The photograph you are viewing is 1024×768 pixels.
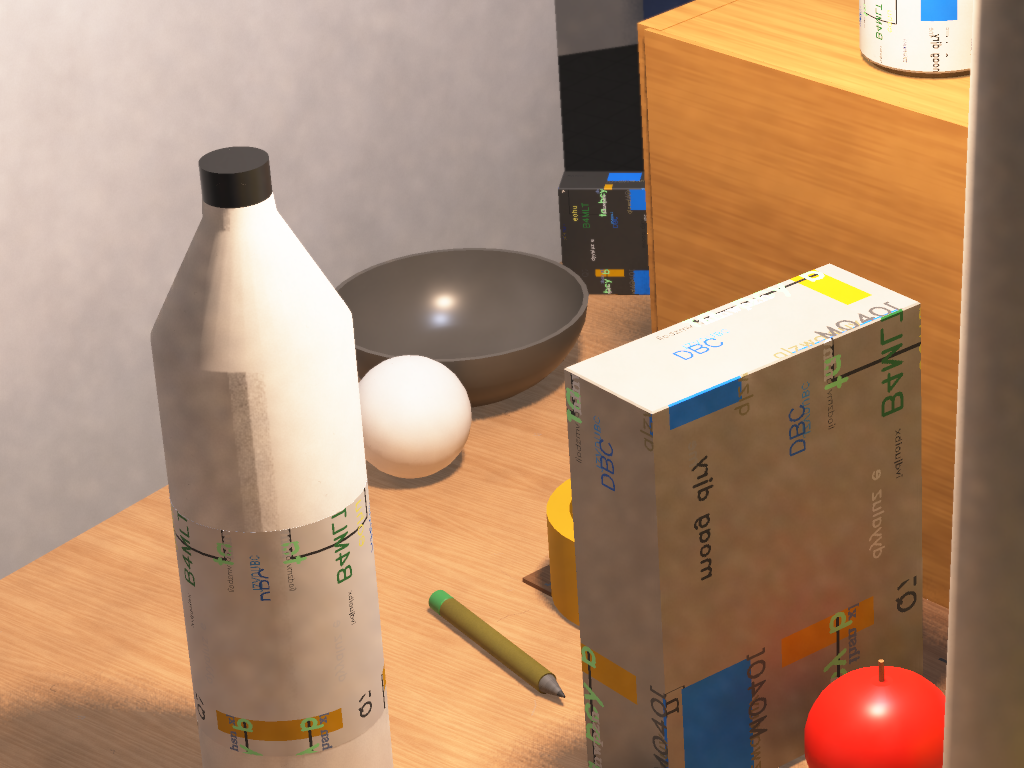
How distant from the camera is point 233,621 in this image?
1.438 m

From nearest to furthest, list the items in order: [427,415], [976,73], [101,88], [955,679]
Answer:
[976,73] → [955,679] → [427,415] → [101,88]

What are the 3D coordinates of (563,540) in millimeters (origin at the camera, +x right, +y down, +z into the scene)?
(25, 77, 1610)

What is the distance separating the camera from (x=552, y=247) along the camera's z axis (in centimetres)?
223.8

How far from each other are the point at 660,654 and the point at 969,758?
272mm

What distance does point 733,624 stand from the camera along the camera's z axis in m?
1.449

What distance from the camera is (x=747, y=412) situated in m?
1.410

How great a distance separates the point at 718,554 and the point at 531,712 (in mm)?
176

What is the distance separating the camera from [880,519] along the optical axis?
1.486m

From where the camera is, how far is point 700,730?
1.458 metres

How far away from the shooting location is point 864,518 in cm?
147.9

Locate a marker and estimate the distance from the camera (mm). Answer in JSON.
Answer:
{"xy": [495, 643], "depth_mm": 1600}

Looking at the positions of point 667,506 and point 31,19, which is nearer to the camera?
point 667,506

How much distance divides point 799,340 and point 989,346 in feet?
1.075

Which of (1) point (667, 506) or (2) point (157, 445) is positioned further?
(2) point (157, 445)

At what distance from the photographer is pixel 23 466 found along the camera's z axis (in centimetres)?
188.9

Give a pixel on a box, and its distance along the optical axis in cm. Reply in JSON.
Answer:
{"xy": [746, 520], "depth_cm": 143.2}

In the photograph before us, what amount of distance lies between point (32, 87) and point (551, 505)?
409 mm

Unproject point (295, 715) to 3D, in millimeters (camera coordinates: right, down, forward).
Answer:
(-96, 148, 1456)
